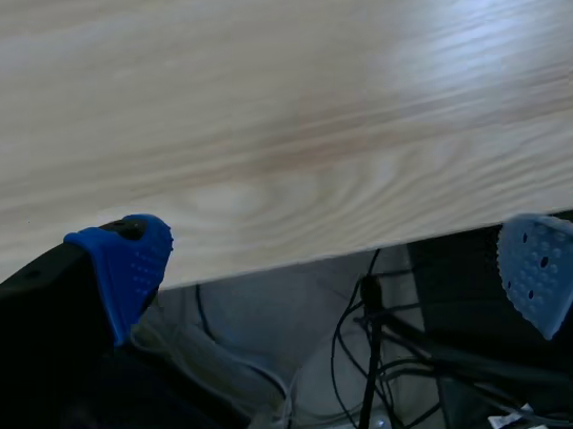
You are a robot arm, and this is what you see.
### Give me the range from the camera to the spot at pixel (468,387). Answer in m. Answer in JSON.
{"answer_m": 0.336}

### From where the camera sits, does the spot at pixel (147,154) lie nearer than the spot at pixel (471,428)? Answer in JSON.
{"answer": true}

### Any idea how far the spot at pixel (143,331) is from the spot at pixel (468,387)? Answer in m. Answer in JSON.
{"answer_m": 0.774}

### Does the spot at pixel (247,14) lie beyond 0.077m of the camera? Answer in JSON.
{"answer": true}

